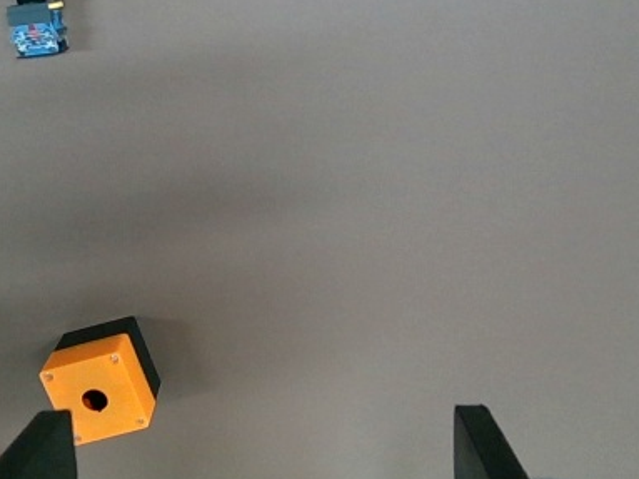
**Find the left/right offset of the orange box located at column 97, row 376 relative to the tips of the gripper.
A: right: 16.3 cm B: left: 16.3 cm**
B

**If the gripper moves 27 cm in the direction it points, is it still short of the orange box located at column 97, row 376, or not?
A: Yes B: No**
A

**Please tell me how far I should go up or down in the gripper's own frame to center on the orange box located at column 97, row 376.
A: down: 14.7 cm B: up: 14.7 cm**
A

